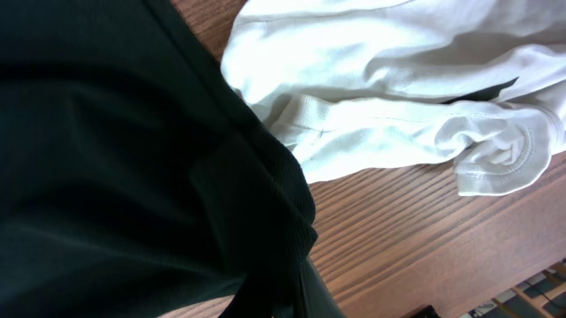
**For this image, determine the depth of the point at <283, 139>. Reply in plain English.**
Looks like 147 millimeters.

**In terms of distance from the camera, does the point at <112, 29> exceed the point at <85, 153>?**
no

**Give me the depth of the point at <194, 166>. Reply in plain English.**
Somewhere near 159 millimeters.

